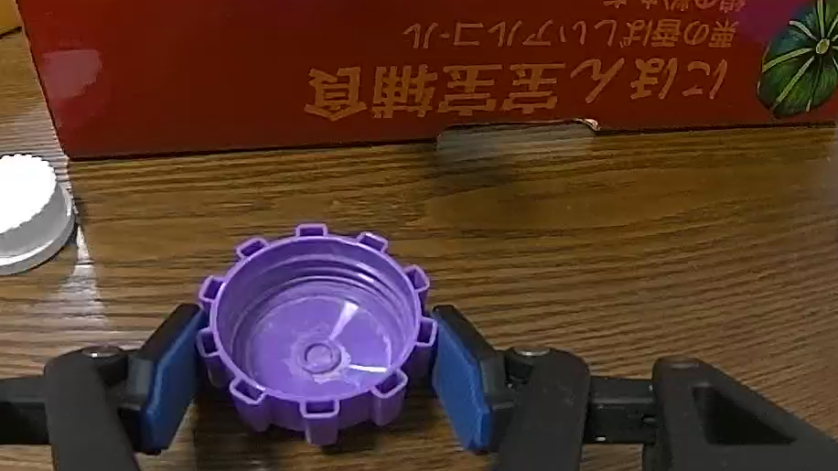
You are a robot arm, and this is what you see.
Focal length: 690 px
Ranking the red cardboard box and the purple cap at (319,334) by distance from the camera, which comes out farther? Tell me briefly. My answer is the red cardboard box.
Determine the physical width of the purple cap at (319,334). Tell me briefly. Something like 4.8 centimeters.
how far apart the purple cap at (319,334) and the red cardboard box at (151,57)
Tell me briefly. Estimated: 10.1 centimeters.
